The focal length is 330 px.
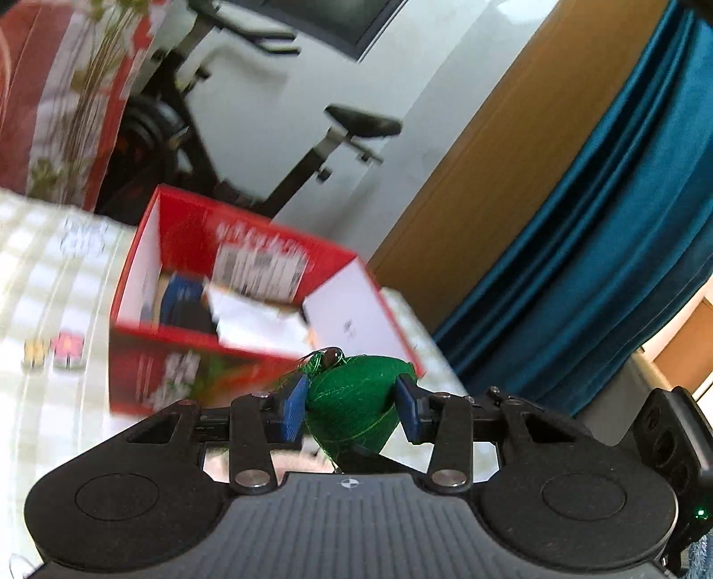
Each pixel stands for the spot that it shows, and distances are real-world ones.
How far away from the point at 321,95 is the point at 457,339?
103.4cm

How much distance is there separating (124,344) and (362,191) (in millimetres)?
1225

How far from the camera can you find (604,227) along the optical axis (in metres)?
0.643

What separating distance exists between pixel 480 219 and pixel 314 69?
0.856 metres

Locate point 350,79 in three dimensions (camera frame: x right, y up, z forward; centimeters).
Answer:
(-0.5, 86.9, 109.0)

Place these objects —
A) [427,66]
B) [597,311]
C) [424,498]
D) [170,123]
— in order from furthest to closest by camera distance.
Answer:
[427,66]
[170,123]
[597,311]
[424,498]

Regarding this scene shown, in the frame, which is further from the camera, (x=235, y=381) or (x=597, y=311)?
(x=597, y=311)

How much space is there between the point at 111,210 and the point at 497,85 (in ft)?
4.214

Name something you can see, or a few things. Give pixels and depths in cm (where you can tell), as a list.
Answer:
- red strawberry box (147, 356): 21.2 cm
- teal curtain (602, 250): 63.3 cm
- checked tablecloth (54, 321)
- green fabric pouch (354, 408): 13.8 cm

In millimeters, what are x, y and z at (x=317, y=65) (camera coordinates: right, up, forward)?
(-133, 906, 1041)

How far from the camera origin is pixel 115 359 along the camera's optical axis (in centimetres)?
20.3

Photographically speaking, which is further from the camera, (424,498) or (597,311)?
(597,311)

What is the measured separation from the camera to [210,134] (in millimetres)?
1114

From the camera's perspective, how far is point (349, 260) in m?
0.504

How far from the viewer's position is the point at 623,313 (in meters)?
0.583

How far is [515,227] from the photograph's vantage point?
2.775ft

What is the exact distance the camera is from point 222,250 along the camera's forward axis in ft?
1.376

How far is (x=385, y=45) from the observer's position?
1013mm
